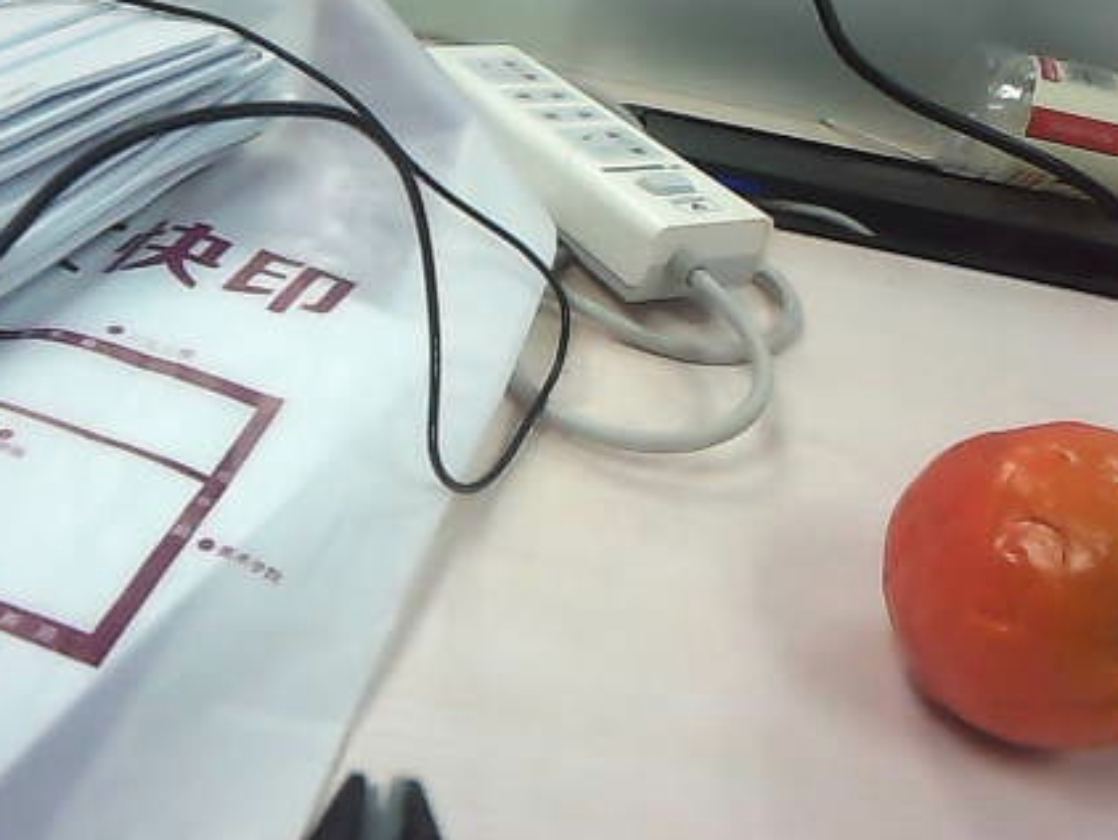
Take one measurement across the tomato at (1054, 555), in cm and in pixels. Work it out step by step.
Real span ≈ 7.3 cm
Opposite edges: (1035, 429), (1083, 746)
Span in pixels = √((1083 - 1035)² + (746 - 429)²) = 321 px
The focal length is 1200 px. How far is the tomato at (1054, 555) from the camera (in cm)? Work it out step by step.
Distance from the camera = focal length × real span / span in pixels = 1200 × 7.3 / 321 = 27.3 cm
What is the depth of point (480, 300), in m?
0.38
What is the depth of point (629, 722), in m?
0.29
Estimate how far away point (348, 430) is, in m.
0.32
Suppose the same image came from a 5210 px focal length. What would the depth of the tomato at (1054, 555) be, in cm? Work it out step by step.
Distance from the camera = focal length × real span / span in pixels = 5210 × 7.3 / 321 = 118.5 cm
